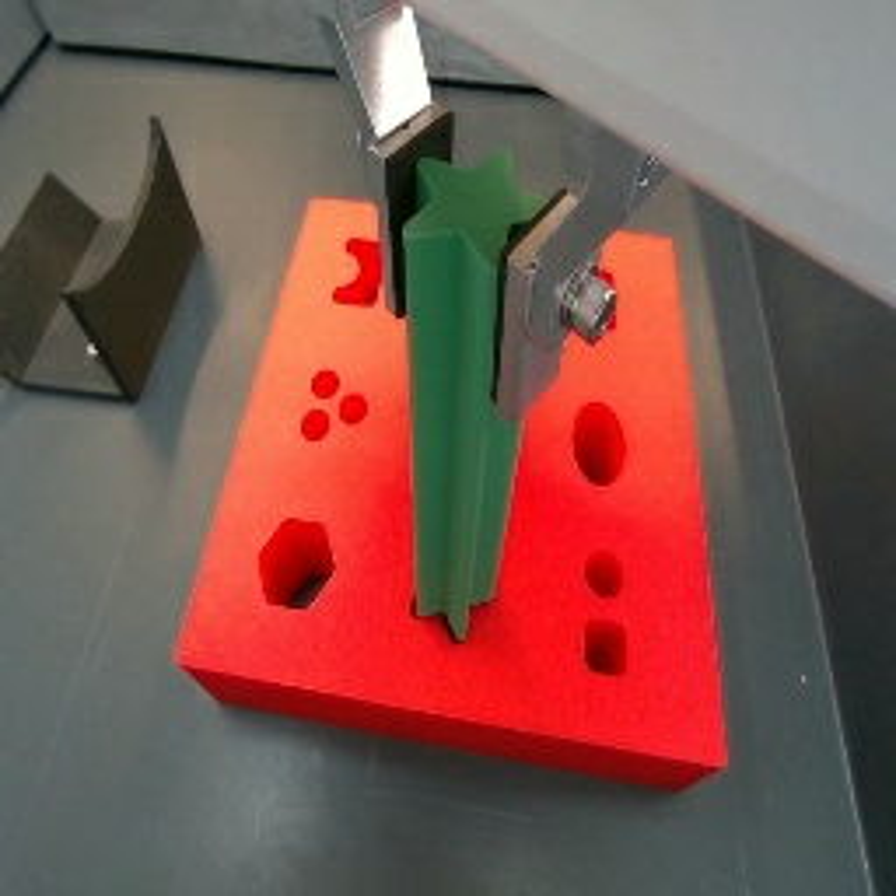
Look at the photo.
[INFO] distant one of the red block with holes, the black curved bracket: the black curved bracket
